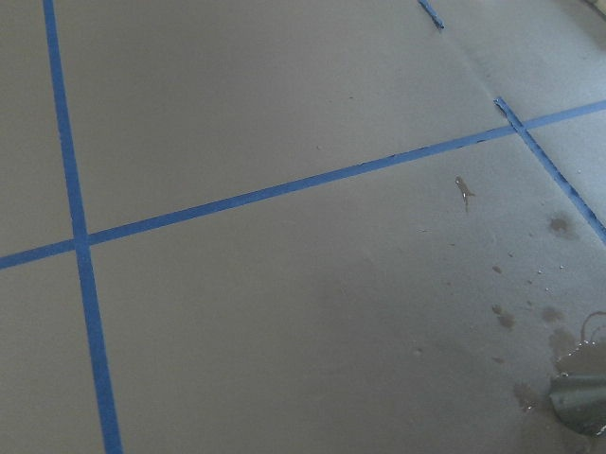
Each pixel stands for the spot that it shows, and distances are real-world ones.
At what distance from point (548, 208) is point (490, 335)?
0.13 metres

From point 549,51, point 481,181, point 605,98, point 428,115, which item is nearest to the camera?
point 481,181

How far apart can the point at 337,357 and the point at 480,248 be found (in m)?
0.15

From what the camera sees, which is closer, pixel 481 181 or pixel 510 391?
pixel 510 391

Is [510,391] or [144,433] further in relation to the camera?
[510,391]

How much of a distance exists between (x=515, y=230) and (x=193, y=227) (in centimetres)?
26.3

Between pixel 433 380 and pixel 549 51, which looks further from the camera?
pixel 549 51

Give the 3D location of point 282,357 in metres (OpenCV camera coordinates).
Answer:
(-0.014, 0.088, 0.302)

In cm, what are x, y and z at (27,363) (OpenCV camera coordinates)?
(-18.2, 8.9, 28.9)

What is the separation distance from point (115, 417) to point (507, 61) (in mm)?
488

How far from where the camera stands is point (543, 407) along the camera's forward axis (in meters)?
0.30

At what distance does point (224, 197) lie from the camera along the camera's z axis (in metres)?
0.36

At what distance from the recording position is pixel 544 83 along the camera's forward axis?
0.46 metres

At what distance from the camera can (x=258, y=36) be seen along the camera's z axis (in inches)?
18.21

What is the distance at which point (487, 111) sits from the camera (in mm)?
431

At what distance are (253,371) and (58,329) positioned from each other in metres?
0.14

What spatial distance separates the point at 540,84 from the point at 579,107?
45mm

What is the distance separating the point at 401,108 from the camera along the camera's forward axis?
16.72 inches

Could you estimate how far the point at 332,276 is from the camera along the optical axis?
1.095ft

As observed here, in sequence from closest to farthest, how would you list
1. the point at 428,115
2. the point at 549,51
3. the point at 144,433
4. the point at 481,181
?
1. the point at 144,433
2. the point at 481,181
3. the point at 428,115
4. the point at 549,51

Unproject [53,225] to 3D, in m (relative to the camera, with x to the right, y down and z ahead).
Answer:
(-0.193, -0.003, 0.339)

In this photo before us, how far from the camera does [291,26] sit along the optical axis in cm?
47.3

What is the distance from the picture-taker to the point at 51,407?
27.7 centimetres
